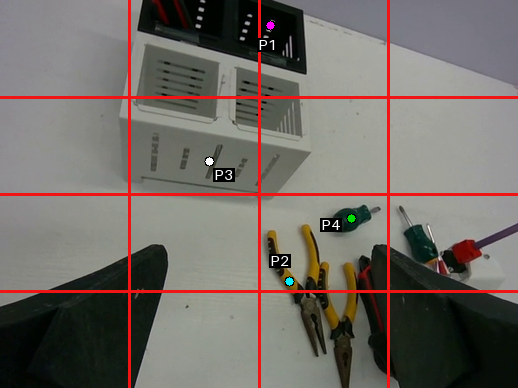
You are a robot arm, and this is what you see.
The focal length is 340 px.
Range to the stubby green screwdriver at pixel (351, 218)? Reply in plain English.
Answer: Its depth is about 18.3 inches.
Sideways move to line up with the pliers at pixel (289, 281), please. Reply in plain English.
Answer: 0.6 inches right, more or less.
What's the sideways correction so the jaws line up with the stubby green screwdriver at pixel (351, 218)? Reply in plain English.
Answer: Roughly 4.0 inches right.
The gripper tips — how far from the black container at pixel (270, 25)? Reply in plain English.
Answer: It measures 15.1 inches.
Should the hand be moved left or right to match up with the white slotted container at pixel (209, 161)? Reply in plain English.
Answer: The white slotted container at pixel (209, 161)? left.
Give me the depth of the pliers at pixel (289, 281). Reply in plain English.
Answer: It's roughly 16.5 inches from the lens.
